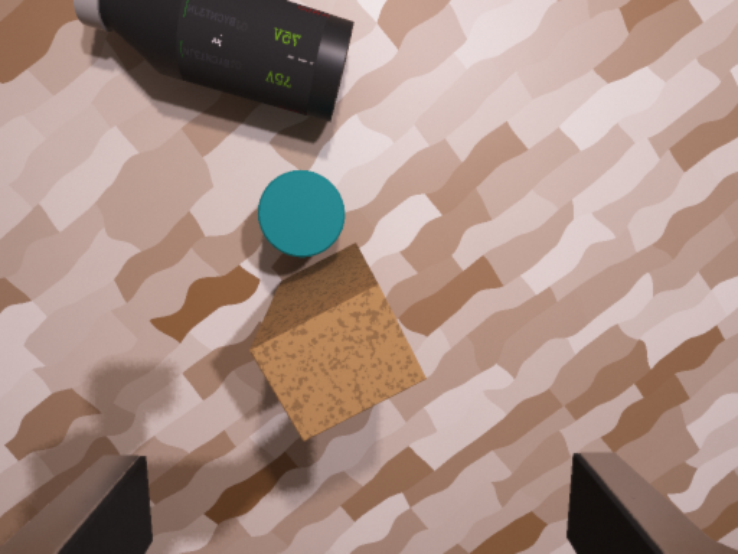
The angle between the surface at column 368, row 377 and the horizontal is 0°.
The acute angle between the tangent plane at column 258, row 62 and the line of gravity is 64°.
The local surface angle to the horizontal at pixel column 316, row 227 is 0°.
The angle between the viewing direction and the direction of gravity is 12°.
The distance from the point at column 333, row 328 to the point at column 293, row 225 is 4 inches.
